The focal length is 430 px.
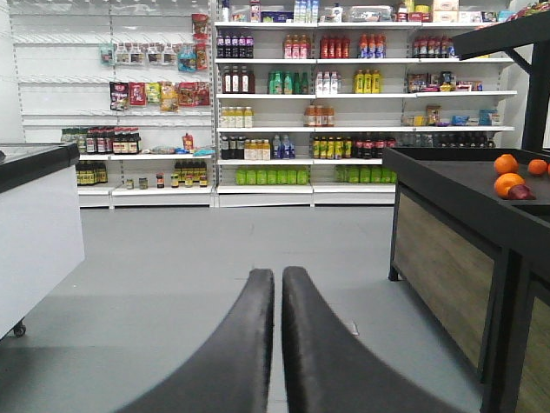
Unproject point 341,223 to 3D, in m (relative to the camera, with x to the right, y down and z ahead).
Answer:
(0.534, 0.132, 3.458)

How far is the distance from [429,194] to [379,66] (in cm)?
264.9

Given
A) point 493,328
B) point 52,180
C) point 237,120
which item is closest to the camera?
point 493,328

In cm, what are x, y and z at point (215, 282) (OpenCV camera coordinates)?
(-32.9, 41.9, 240.1)

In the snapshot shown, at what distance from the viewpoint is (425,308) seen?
212.3cm

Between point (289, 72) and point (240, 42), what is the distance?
0.503 metres

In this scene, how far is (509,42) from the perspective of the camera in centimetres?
179.6

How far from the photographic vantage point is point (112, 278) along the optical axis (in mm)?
2456

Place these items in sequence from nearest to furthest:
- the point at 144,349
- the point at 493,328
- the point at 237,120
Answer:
the point at 493,328, the point at 144,349, the point at 237,120

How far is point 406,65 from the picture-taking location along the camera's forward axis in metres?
3.963

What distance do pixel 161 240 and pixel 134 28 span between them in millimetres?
2068

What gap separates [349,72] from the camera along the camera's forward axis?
3.964 meters

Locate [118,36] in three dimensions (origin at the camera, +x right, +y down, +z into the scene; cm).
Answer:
(-141.6, -154.5, 387.3)

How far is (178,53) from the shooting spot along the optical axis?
12.832ft

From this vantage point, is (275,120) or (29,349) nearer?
(29,349)

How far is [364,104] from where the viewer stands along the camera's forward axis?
13.247ft

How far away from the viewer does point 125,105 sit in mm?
3972

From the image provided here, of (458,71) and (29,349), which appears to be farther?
(458,71)

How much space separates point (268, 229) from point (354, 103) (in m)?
1.567

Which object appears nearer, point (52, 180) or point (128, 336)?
point (52, 180)

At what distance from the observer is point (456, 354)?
176.6 cm

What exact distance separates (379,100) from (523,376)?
3224 millimetres

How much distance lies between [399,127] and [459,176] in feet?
8.016
